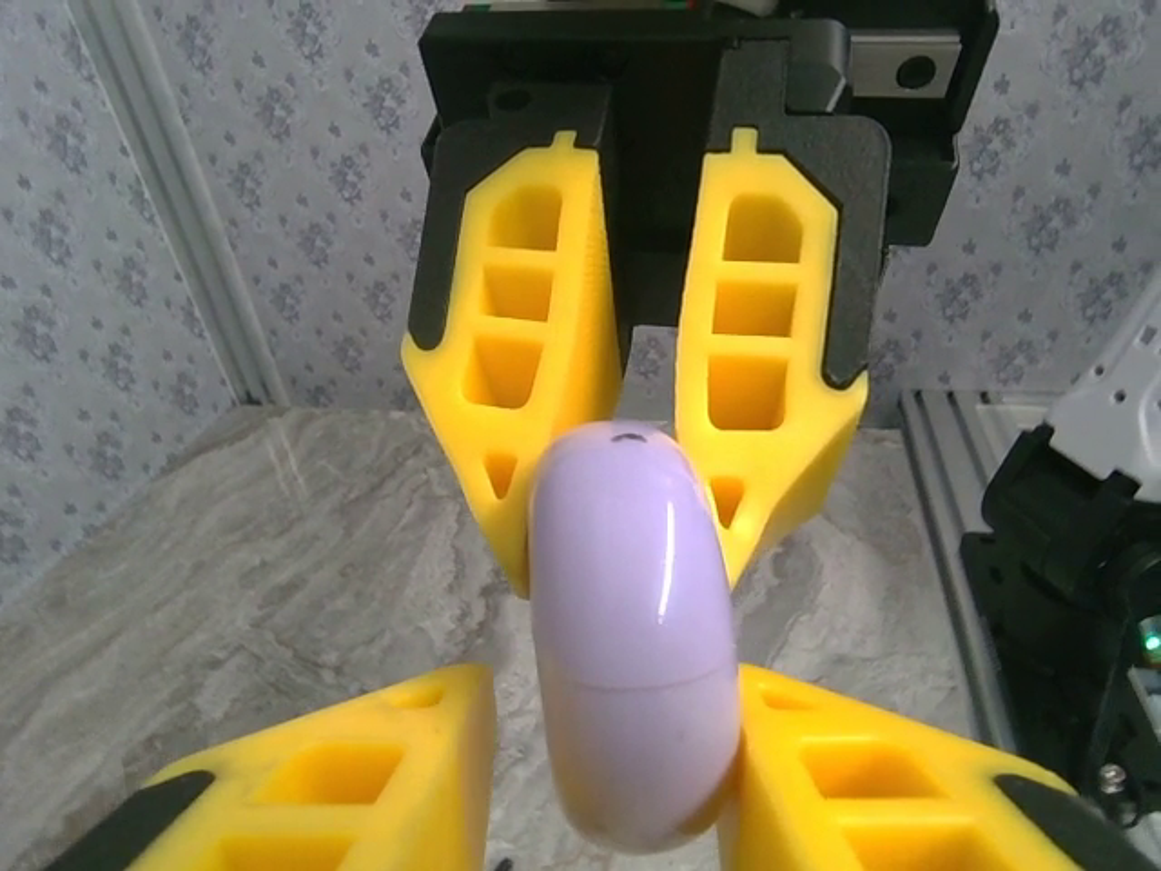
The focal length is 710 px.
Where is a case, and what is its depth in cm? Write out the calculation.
Pixel: (635, 636)
Edge pixels: (536, 647), (734, 624)
Size in the image = sqrt((734 - 536)^2 + (647 - 624)^2) = 199 px
Actual size: about 1.9 cm
Depth = focal length * actual size / size in the image = 710 * 1.9 / 199 = 6.8 cm
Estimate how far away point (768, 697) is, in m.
0.076
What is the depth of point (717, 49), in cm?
10.8
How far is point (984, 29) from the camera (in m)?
0.109
